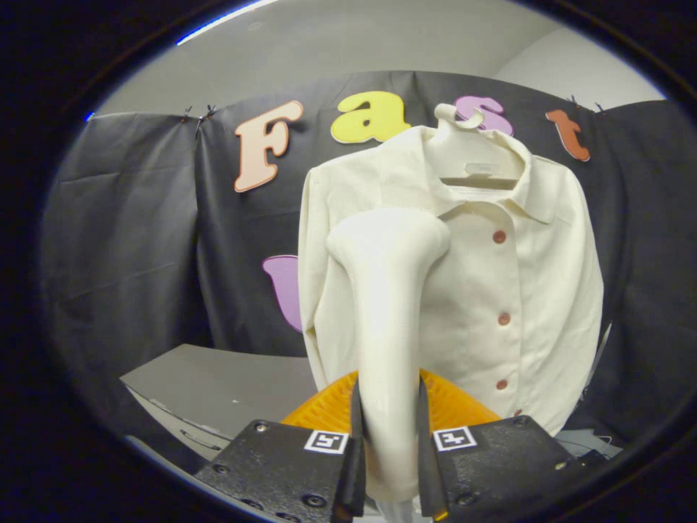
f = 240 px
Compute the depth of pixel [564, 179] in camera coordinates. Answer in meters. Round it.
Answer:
0.20 m.
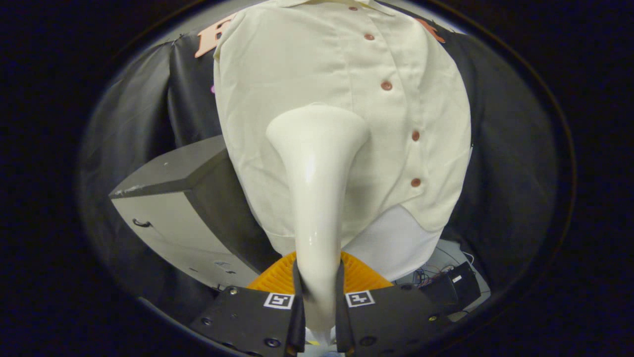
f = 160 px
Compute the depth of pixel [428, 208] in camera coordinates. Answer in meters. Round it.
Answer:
0.23 m.
